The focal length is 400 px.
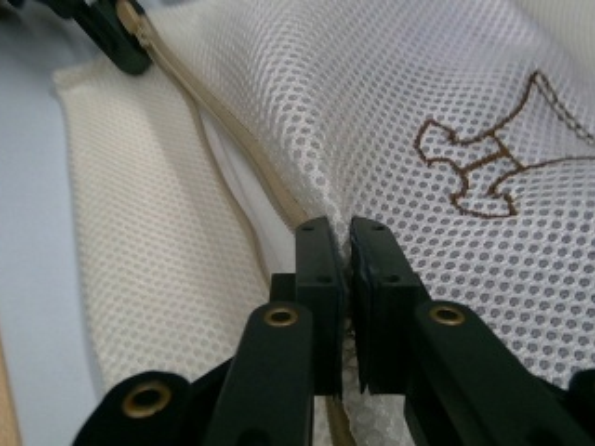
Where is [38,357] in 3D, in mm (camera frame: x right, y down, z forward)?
(-103, 54, 161)

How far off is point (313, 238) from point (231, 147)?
10.6cm

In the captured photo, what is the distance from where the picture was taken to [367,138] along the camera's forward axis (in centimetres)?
16.1

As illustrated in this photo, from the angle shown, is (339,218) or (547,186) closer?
(339,218)

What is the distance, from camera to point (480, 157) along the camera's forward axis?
168mm

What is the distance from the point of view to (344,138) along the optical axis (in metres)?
0.153

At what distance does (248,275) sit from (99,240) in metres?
0.075

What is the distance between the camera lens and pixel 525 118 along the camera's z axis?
0.184 metres

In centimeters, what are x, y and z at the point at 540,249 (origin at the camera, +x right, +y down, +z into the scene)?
(8.0, 0.9, 13.0)

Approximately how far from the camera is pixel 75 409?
0.152 metres

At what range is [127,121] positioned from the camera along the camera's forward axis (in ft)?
0.731

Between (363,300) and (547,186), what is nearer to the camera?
(363,300)

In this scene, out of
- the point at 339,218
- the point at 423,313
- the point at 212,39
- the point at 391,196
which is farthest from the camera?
the point at 212,39

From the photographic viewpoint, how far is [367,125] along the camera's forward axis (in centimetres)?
16.3

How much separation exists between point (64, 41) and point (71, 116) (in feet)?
0.249

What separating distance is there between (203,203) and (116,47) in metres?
0.111

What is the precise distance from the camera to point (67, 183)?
0.679ft

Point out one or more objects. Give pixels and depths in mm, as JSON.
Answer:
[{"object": "zipper", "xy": [242, 136], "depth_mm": 170}]
